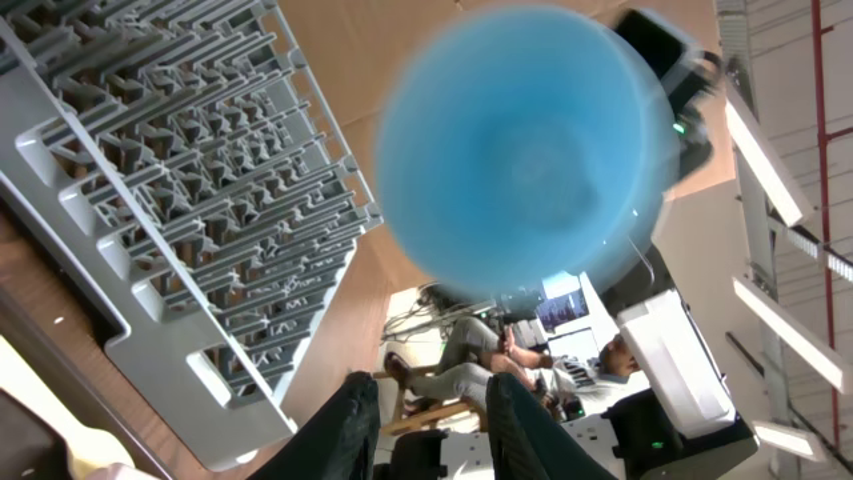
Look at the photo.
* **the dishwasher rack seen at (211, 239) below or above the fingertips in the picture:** Above.
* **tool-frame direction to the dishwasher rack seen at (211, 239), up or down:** Down.
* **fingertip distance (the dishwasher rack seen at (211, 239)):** 44.5 centimeters.
